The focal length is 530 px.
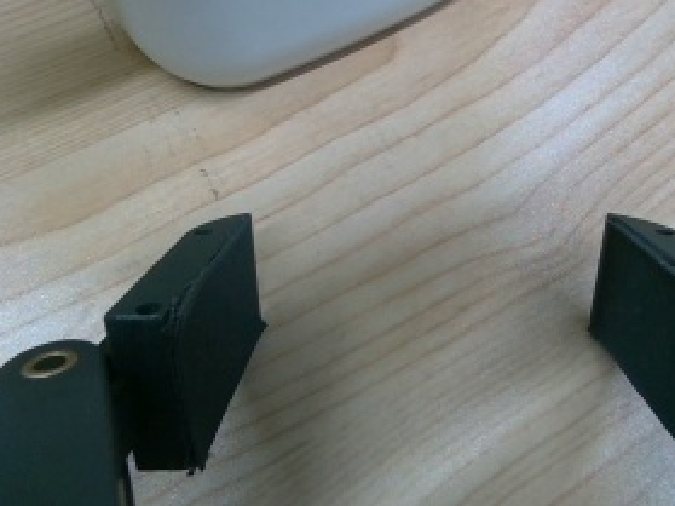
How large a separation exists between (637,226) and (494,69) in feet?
0.223

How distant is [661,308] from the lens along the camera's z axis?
7.1 cm

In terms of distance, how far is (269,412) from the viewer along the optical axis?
0.099 meters

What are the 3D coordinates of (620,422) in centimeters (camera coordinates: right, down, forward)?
(5.2, 3.1, 9.1)

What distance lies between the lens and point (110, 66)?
142 millimetres

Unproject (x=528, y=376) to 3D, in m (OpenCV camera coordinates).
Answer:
(0.036, 0.023, 0.097)

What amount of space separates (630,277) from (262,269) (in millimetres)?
70

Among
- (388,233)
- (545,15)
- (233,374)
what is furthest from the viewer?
(545,15)

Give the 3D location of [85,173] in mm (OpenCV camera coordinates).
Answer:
(-58, -19, 126)

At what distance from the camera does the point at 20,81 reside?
0.463ft

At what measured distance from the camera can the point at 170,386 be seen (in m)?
0.067

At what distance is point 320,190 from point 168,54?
0.048 m

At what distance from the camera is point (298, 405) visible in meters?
0.099

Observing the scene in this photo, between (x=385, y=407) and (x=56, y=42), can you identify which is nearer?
(x=385, y=407)

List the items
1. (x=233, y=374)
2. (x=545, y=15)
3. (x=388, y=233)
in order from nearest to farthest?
1. (x=233, y=374)
2. (x=388, y=233)
3. (x=545, y=15)

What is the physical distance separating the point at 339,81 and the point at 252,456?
0.296ft

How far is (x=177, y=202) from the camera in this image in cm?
12.1

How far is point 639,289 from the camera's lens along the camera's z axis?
0.076 m

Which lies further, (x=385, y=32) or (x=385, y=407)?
(x=385, y=32)

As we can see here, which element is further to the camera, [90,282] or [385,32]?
[385,32]

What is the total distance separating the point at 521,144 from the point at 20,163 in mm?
118

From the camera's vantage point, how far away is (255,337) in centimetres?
10.2
